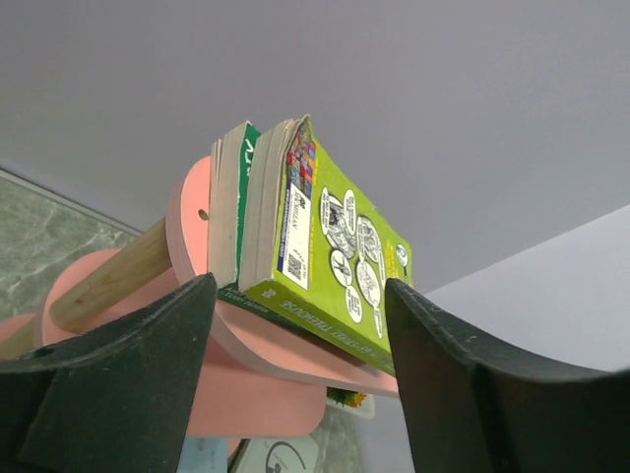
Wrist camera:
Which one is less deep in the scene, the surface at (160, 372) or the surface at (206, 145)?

surface at (160, 372)

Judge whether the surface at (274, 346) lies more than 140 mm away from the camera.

Yes.

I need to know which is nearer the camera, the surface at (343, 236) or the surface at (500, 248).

surface at (343, 236)

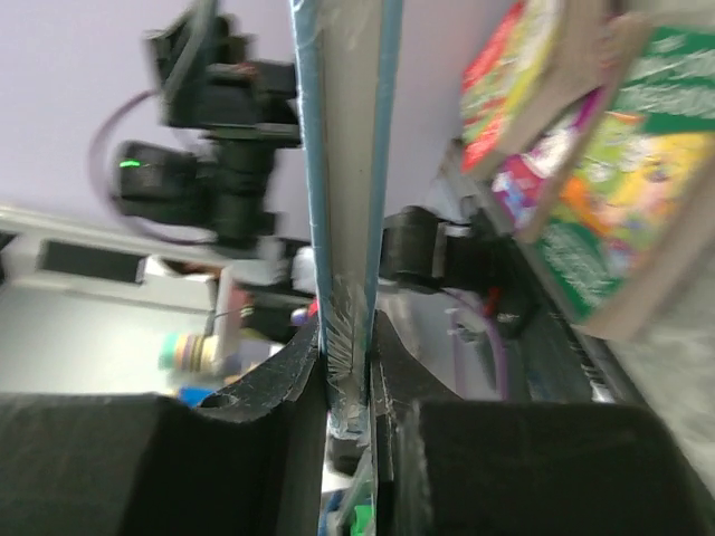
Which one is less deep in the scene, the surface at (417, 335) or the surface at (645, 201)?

surface at (645, 201)

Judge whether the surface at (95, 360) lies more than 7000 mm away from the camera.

No.

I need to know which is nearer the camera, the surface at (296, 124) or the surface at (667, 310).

surface at (667, 310)

